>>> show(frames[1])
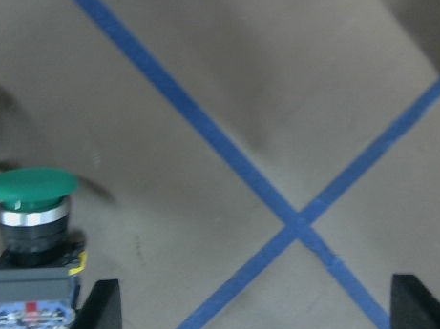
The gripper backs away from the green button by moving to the right.
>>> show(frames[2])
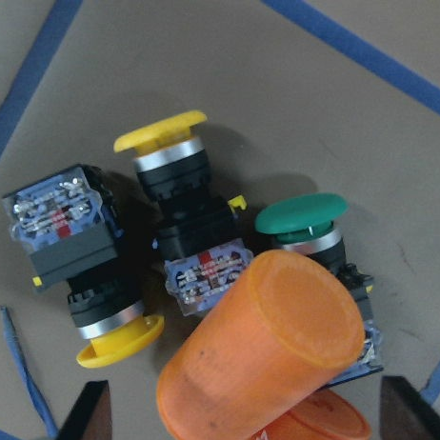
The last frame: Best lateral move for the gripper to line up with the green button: right.
